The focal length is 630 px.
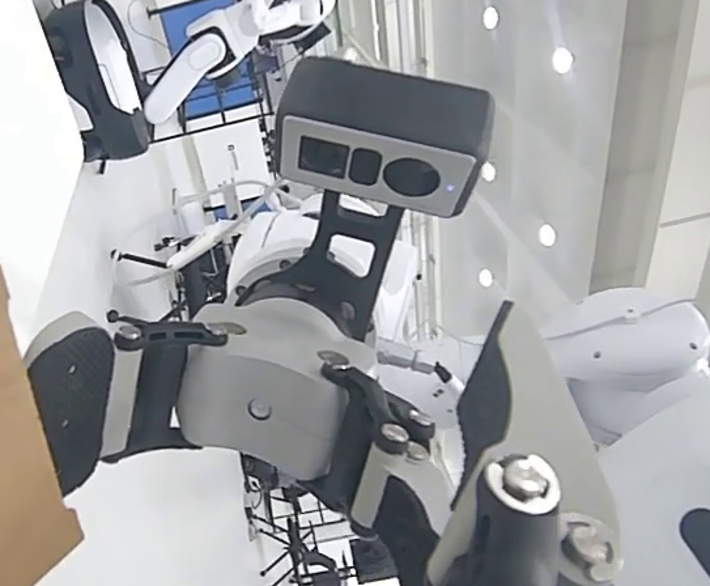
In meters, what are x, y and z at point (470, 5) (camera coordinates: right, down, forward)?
(1.118, -2.842, 6.527)

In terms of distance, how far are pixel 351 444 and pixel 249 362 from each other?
42 millimetres

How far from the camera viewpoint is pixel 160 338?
0.200 meters

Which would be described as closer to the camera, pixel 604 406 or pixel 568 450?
pixel 568 450

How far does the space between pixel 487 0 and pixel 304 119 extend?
275.77 inches

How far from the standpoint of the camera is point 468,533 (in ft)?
0.280

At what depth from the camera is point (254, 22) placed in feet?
7.991

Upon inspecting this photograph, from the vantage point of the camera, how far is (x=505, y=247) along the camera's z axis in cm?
731.0

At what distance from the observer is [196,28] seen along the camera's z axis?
2.635 meters

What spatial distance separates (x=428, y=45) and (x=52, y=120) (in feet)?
21.726

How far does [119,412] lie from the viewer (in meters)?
0.199

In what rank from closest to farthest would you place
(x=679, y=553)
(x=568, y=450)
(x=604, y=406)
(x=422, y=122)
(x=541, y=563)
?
1. (x=541, y=563)
2. (x=568, y=450)
3. (x=422, y=122)
4. (x=679, y=553)
5. (x=604, y=406)

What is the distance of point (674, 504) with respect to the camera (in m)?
0.427

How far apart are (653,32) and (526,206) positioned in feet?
6.709

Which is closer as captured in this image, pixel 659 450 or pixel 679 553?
pixel 679 553

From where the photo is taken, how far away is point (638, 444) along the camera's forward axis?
0.481m

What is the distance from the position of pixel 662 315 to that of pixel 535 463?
552 millimetres

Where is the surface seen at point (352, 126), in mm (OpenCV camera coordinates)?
(-1, -53, 202)

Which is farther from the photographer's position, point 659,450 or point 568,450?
point 659,450

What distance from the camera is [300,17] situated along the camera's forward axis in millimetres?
2481

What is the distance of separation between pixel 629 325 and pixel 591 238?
21.701 feet

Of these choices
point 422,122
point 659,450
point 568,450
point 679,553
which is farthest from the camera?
point 659,450

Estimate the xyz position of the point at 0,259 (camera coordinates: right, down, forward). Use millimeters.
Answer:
(-240, -23, 388)
